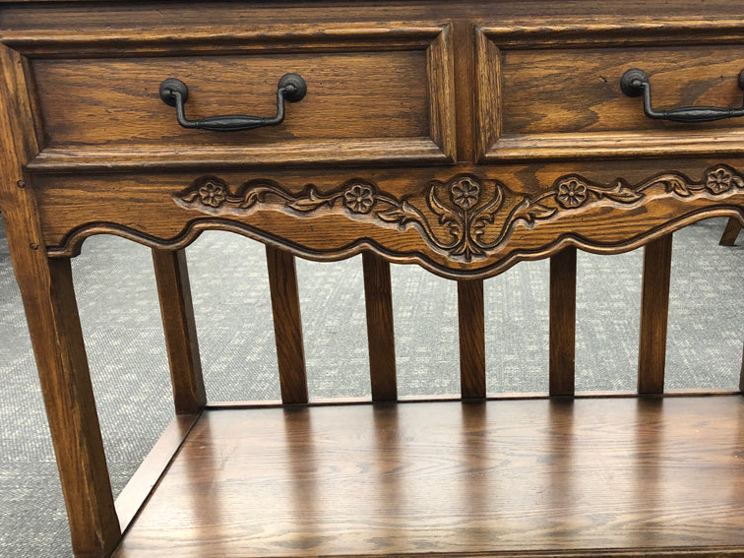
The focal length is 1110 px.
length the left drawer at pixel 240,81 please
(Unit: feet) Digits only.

1.6

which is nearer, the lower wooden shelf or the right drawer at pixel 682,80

right drawer

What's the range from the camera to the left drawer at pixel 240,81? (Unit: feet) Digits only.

4.4

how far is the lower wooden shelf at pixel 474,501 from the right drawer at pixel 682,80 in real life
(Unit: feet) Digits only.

2.2

